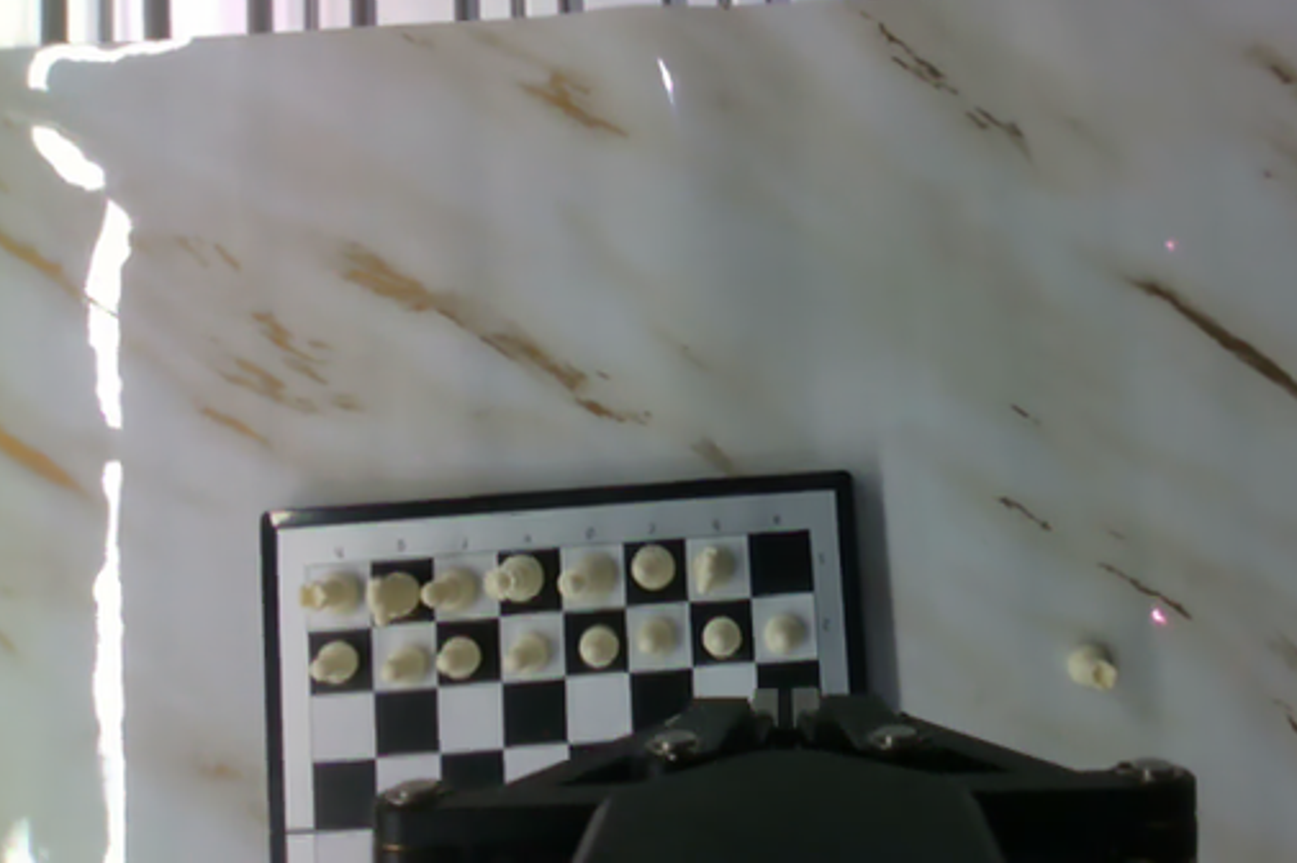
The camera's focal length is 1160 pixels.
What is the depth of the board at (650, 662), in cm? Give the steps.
Physical size ≈ 21.1 cm
Edge pixels: (269, 690), (861, 647)
Size in the image = √((861 − 269)² + (690 − 647)²) = 594 px
Distance = focal length × physical size / size in the image = 1160 × 21.1 / 594 = 41.2 cm
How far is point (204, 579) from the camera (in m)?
0.432
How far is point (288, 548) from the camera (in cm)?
41.9
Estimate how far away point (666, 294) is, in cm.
44.0
